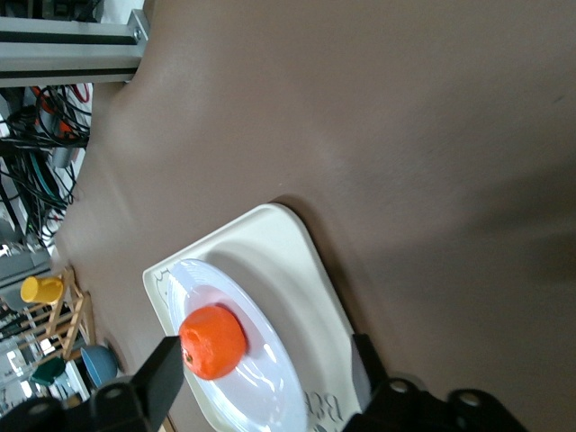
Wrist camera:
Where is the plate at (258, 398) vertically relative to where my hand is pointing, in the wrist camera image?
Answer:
Down 0.186 meters.
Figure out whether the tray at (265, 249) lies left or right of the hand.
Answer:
Left.
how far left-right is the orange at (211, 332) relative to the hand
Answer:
Left 0.069 meters.
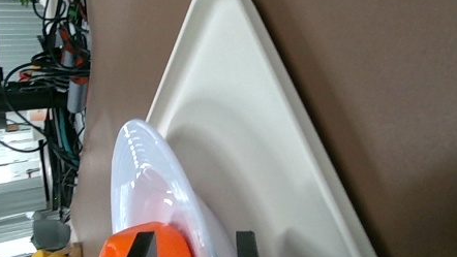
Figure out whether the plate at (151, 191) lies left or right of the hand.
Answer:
Left.
